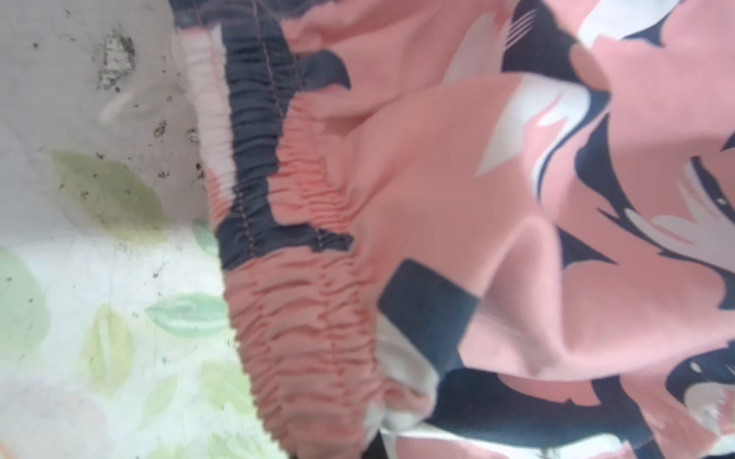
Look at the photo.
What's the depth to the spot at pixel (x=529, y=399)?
13.0cm

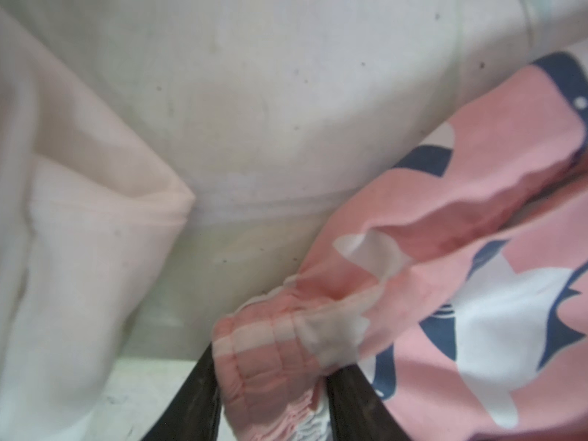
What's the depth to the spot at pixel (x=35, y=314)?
6.2cm

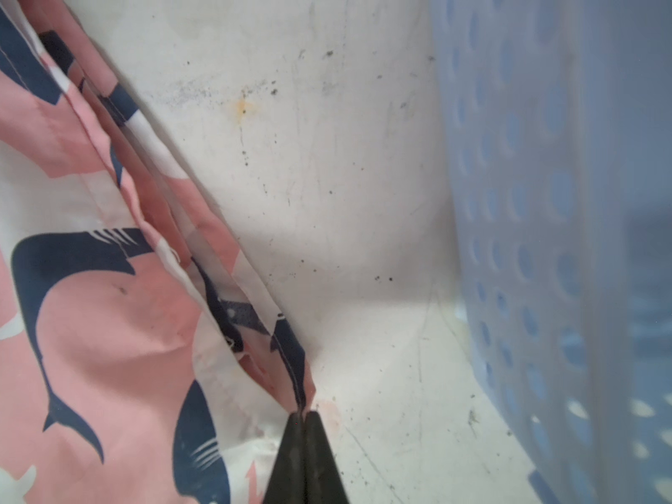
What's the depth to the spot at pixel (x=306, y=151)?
12.8cm

